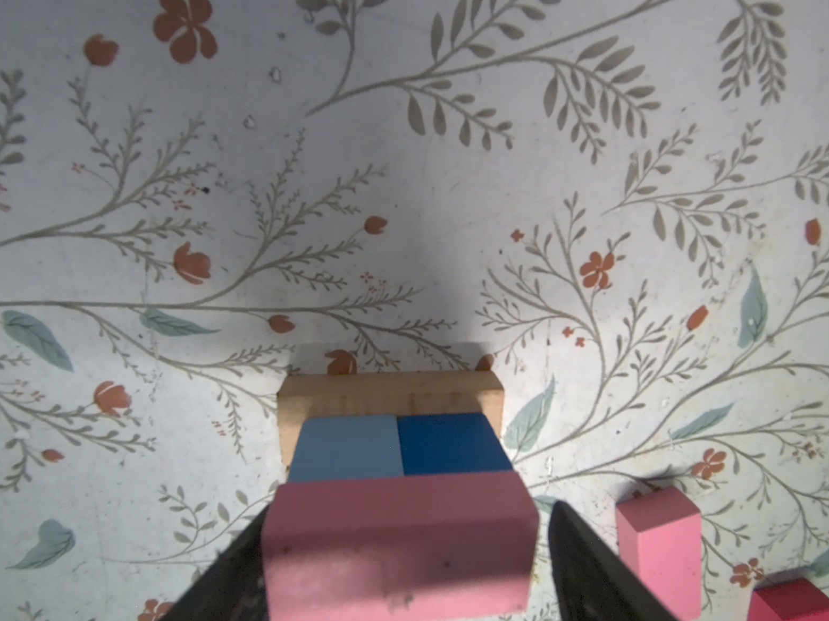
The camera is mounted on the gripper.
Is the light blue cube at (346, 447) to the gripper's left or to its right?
Going by the photo, left.
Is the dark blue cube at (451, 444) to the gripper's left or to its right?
Going by the photo, right.
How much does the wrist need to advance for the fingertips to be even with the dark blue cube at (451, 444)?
It's 1.8 centimetres.
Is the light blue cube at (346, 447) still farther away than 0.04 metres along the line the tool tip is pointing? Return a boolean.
false
